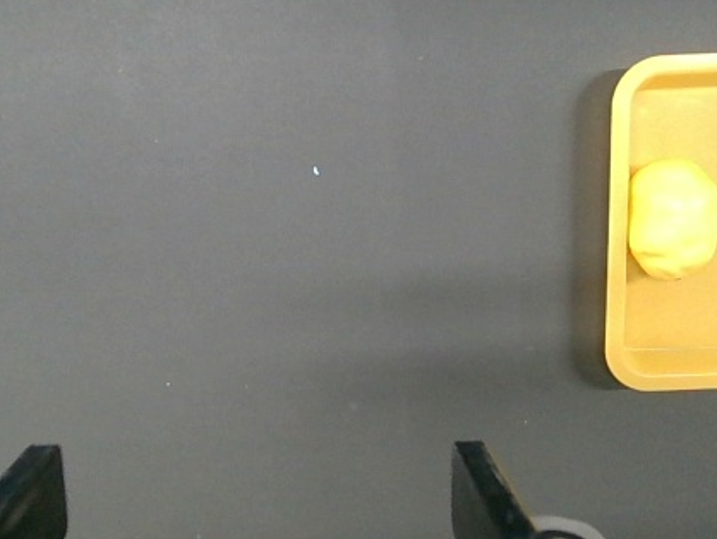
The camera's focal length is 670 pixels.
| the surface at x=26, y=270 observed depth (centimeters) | 53.4 |
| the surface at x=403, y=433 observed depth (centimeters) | 58.4 |
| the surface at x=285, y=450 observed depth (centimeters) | 58.0 |
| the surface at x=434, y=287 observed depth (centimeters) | 56.0 |
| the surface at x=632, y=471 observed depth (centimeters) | 60.4 |
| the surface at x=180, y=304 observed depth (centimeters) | 54.8 |
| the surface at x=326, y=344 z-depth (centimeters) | 56.3 |
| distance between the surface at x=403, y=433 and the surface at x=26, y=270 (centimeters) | 34.8 |
